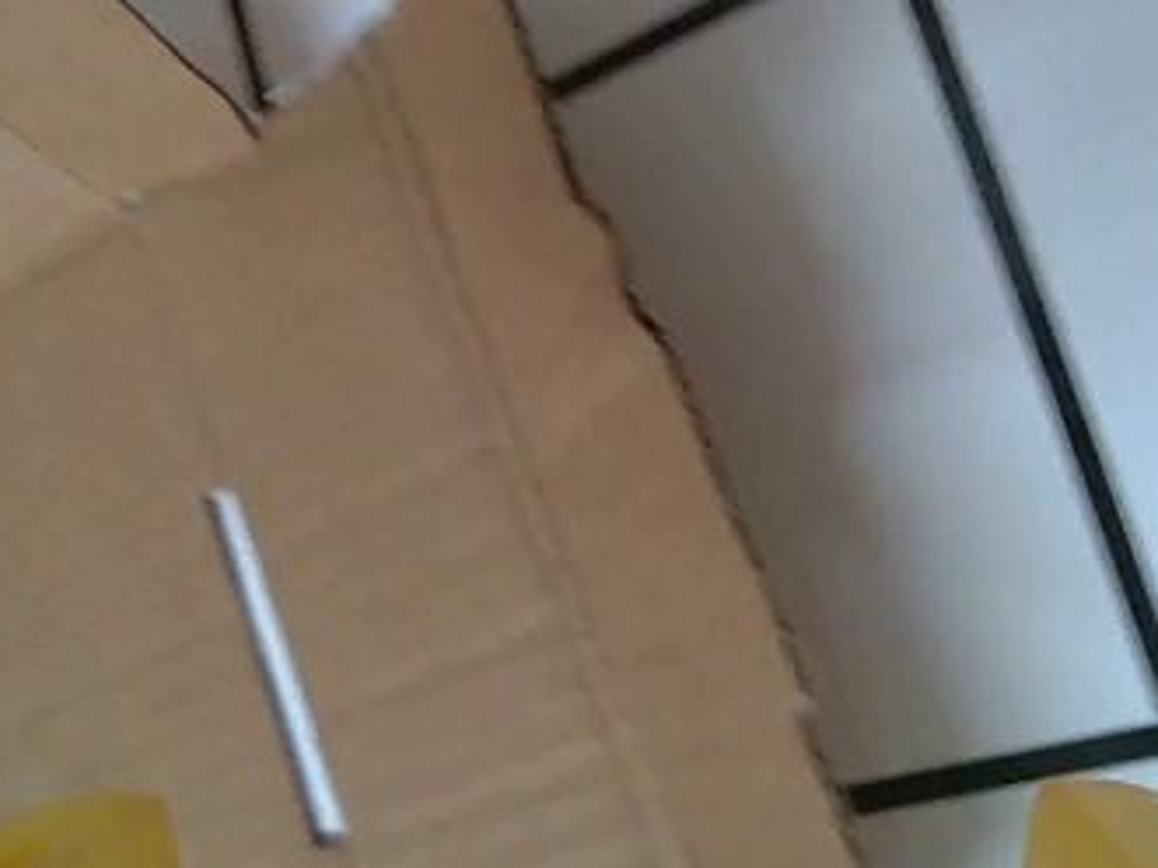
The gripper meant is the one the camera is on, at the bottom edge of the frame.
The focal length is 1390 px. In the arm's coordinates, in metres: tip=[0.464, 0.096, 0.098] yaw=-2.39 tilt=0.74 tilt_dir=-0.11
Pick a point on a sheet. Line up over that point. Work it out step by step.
Sheet: at (467, 512)
Where the gripper would land: (950, 678)
Offset right in the image ≈ -0.068 m
Offset up in the image ≈ 0.020 m
Image right, in the arm's axes = (cos(yaw), sin(yaw)) = (cos(-2.39), sin(-2.39)) = (-0.731, -0.683)
Image up, in the arm's axes = (-sin(yaw), cos(yaw)) = (0.683, -0.731)
Move = offset right * image right + offset up * image up = -0.068 * (-0.731, -0.683) + 0.020 * (0.683, -0.731) = (0.063, 0.032) m
New position = tip + move = (0.464, 0.096) + (0.063, 0.032) = (0.527, 0.128) m
Distance to move = sqrt(0.063^2 + 0.032^2) = 0.071 m
Lined up before moving (within 0.02 m)? 0.071 >= 0.02, so no
